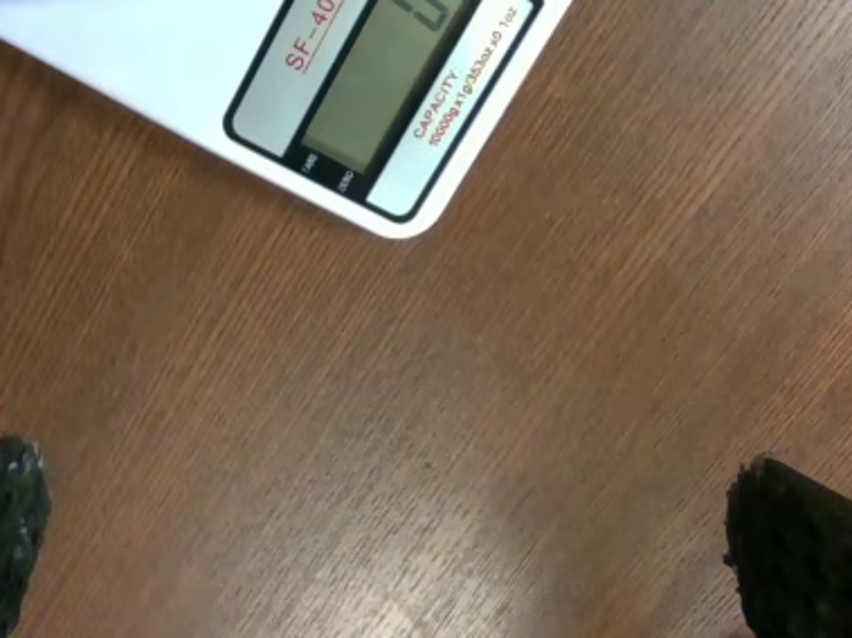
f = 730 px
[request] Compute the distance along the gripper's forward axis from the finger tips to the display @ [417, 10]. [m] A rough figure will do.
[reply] about 0.11 m
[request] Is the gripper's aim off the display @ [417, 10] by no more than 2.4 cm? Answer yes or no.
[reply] no
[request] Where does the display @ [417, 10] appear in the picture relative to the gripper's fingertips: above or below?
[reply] above
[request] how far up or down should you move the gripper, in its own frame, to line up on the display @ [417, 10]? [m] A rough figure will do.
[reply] 0.04 m up
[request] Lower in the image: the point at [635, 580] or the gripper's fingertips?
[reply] the point at [635, 580]
